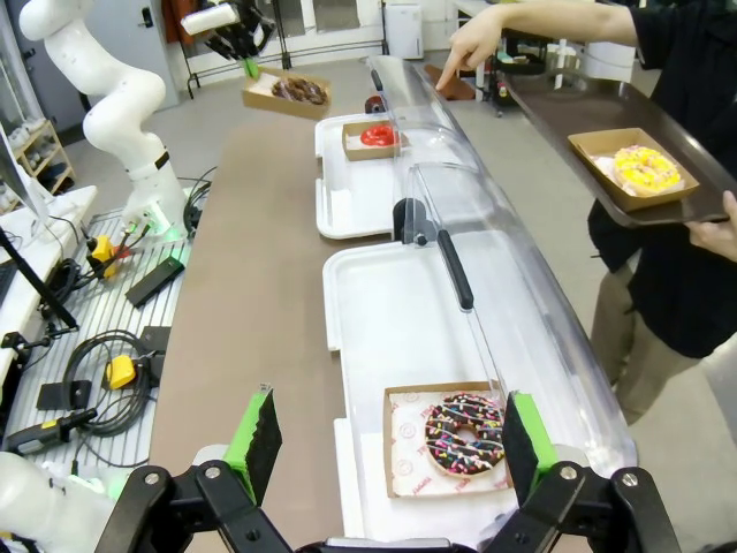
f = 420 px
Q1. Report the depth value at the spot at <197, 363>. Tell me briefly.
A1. It's about 0.558 m away.

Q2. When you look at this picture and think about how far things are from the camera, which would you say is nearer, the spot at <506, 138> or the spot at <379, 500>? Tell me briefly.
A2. The spot at <379, 500>.

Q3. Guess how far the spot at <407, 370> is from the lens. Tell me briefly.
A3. About 0.520 m from the camera.

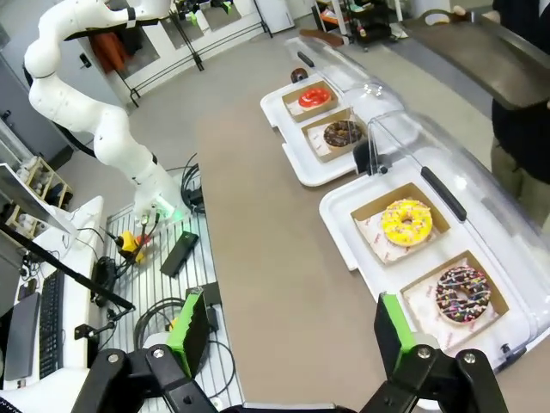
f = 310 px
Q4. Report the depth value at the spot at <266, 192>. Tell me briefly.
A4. It's about 0.740 m away.

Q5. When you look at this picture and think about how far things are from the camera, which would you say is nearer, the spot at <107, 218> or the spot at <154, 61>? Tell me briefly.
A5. The spot at <107, 218>.

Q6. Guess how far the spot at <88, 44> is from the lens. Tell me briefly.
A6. About 2.963 m from the camera.

